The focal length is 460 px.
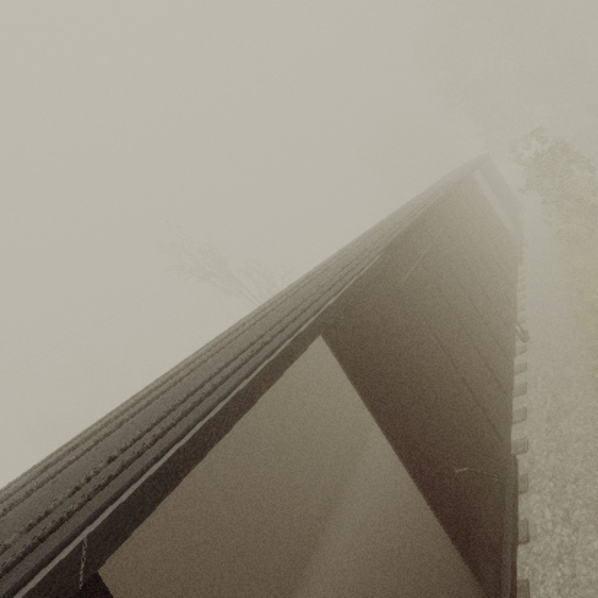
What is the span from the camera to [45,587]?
7.22ft

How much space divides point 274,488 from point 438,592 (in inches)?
120

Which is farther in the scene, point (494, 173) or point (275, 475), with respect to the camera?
point (494, 173)

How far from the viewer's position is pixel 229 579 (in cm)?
689

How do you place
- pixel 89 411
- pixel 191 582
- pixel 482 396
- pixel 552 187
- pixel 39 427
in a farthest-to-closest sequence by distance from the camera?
1. pixel 89 411
2. pixel 39 427
3. pixel 552 187
4. pixel 482 396
5. pixel 191 582

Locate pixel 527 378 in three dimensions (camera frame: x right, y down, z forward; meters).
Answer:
(5.54, 1.87, 11.14)

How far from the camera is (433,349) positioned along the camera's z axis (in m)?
6.71

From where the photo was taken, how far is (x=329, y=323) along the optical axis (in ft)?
15.4

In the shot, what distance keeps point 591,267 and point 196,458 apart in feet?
53.9

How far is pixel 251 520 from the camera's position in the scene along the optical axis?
294 inches

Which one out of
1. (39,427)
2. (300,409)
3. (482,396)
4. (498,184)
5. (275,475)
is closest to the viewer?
(482,396)

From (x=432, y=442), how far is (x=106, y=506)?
3.87 meters

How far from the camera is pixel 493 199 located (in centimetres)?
2677

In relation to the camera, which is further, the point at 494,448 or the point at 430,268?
the point at 430,268

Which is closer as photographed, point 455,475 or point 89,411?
point 455,475

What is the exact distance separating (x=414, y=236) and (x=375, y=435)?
4559 millimetres

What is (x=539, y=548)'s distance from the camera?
275 inches

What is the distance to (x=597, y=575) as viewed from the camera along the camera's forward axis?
6250 millimetres

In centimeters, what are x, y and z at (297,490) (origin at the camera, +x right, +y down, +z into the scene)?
(2, 317, 840)

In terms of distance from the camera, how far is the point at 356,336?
5.25 m
